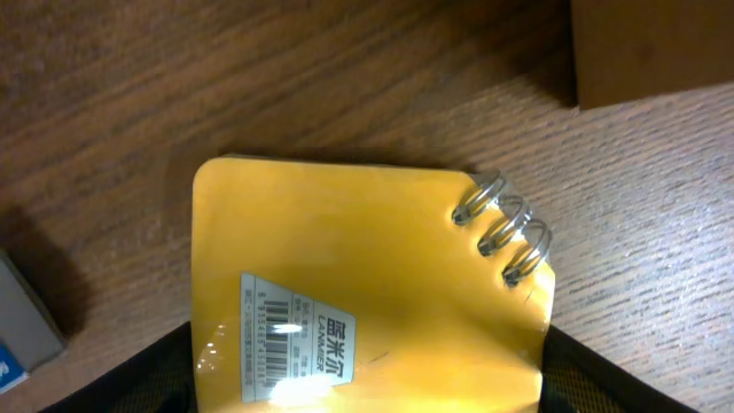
distance from camera to the surface at (x=459, y=347)?
Answer: 7.9 cm
Give me the range from the camera to the surface at (x=505, y=241).
Answer: 7.8 cm
What distance is the surface at (x=687, y=99) from the camera at?
Answer: 9.0 cm
How far back from the lens is the surface at (x=360, y=260)?
Answer: 7.8 cm
Find the distance between the surface at (x=660, y=334) and the camera.
Answer: 9.9 cm
Say the depth of the surface at (x=279, y=93).
Answer: 9.0 cm
